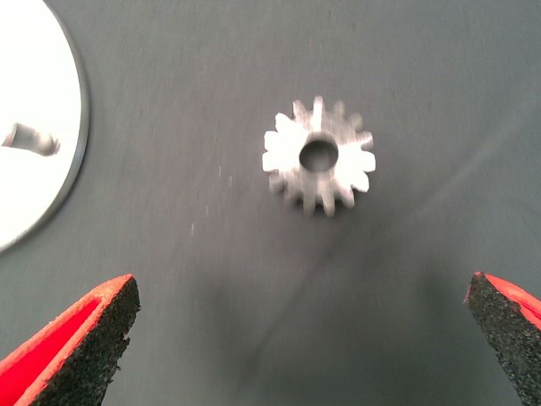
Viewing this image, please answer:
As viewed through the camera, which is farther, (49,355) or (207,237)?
(207,237)

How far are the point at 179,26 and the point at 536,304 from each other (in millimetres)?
160

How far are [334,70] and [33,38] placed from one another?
0.129 metres

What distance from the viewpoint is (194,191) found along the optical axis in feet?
0.496

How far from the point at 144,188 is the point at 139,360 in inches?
3.03

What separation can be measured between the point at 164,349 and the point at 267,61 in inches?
5.30

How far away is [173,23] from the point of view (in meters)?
0.151

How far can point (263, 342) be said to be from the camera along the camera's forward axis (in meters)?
0.151

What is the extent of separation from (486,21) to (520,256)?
0.103 meters

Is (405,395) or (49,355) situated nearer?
(49,355)

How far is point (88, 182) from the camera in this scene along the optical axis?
152 mm

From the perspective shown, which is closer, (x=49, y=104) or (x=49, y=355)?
(x=49, y=355)

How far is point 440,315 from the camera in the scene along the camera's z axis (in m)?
0.149

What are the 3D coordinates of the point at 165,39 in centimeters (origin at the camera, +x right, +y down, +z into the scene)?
(-4.6, -7.1, 15.1)

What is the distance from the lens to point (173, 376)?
0.152 metres

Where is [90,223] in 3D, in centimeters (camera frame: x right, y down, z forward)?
(-7.9, 0.9, 15.1)

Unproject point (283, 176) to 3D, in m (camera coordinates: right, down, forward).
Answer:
(0.005, -0.010, 0.129)

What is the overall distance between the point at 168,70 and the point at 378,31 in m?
0.093

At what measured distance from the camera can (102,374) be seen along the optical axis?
7.8 cm

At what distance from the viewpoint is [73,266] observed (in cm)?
15.2

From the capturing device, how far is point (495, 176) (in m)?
0.148
